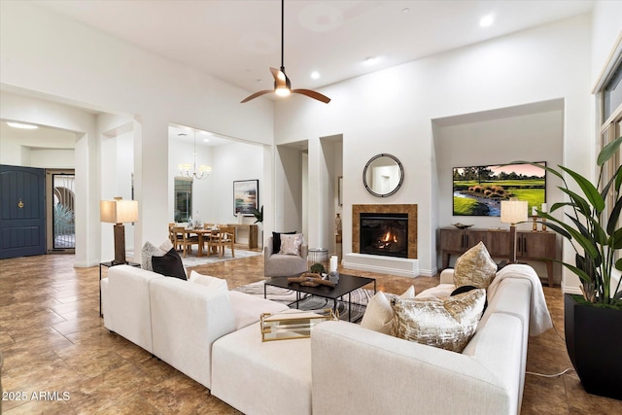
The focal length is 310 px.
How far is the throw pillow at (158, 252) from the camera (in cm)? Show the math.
Edges: (168, 239), (142, 268)
True span ≈ 36.9 cm
Apparent span = √((168 − 142)² + (268 − 239)²) = 39 px
Distance = focal length × true span / apparent span = 310 × 36.9 / 39 = 293.3 cm
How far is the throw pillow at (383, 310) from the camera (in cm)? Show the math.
Edges: (411, 285), (385, 334)
True span ≈ 27.5 cm
Apparent span = √((411 − 385)² + (334 − 285)²) = 55 px
Distance = focal length × true span / apparent span = 310 × 27.5 / 55 = 155.0 cm
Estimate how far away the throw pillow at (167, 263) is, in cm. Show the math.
Edges: (151, 265), (183, 265)
True span ≈ 28.0 cm
Apparent span = 183 − 151 = 32 px
Distance = focal length × true span / apparent span = 310 × 28.0 / 32 = 271.2 cm
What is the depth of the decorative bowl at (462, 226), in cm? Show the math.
Edges: (452, 224), (471, 227)
True span ≈ 34.3 cm
Apparent span = √((471 − 452)² + (227 − 224)²) = 19 px
Distance = focal length × true span / apparent span = 310 × 34.3 / 19 = 559.6 cm
